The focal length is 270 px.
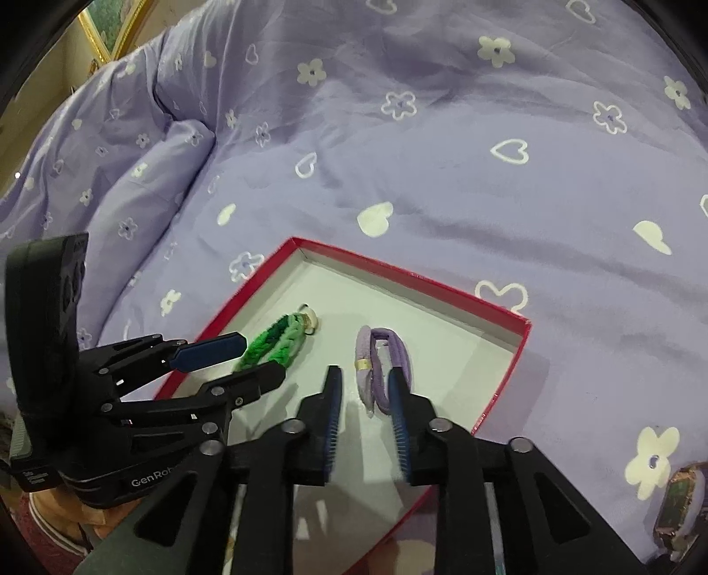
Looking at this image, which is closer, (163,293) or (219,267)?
(219,267)

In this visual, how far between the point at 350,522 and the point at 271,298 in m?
0.194

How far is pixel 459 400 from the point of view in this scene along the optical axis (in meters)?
0.132

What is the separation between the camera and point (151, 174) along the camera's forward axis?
15.77 inches

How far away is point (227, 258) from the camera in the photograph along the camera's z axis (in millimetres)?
293

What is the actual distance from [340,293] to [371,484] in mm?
138

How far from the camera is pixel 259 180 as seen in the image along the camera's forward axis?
351 mm

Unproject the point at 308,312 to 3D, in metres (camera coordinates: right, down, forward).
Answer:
(-0.038, 0.007, 0.200)

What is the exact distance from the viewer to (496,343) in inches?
5.51

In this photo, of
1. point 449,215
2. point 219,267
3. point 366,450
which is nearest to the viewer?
point 366,450

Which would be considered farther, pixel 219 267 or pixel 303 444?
pixel 219 267

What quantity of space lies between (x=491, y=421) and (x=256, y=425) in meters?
0.150

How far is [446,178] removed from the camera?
0.211 meters

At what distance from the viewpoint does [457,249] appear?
0.186m

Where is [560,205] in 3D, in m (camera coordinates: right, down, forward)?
(0.147, -0.072, 0.150)

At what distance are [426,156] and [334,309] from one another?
17.0 centimetres

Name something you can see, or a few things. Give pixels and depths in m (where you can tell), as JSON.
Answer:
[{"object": "yellowish wall", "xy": [58, 66]}, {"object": "matching pillow", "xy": [146, 176], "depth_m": 0.396}]

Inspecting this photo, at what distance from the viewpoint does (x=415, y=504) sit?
86 millimetres
